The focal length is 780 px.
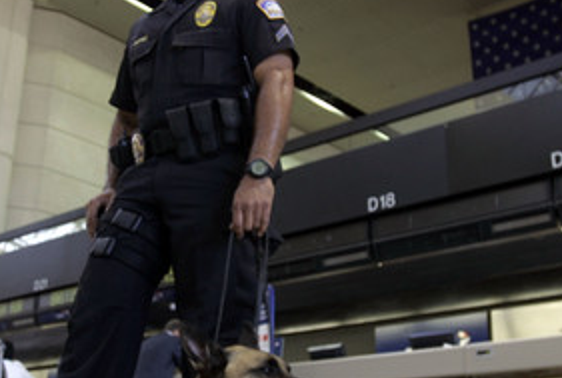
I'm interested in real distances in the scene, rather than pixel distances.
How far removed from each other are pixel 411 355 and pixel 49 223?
19.0 ft

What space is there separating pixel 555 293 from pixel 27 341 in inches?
245

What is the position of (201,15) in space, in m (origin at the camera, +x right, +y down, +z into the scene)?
(-0.25, -0.53, 2.45)

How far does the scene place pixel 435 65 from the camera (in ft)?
37.9

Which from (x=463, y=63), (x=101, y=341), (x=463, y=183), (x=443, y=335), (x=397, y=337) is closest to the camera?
(x=101, y=341)

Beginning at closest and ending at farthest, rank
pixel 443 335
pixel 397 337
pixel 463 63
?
pixel 443 335 < pixel 397 337 < pixel 463 63

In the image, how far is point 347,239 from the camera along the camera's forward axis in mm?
6668

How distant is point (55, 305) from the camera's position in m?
8.66

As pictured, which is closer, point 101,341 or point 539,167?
point 101,341

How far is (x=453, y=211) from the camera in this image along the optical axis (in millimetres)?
6162

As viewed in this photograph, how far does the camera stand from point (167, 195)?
2.22 m

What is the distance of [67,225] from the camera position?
8.93 metres

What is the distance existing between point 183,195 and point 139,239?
188 millimetres

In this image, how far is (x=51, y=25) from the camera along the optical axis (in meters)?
11.0

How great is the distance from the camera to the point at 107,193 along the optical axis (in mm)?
2585

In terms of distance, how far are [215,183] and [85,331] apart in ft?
1.85

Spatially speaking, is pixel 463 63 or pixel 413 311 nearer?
pixel 413 311

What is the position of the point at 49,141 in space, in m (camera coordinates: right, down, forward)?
(-3.13, -0.64, 10.47)

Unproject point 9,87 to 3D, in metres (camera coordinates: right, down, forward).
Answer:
(-3.58, -1.33, 10.25)

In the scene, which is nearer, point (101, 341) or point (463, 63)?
point (101, 341)

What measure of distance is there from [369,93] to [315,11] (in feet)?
7.78

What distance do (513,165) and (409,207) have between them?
88 centimetres

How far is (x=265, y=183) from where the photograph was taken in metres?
2.14
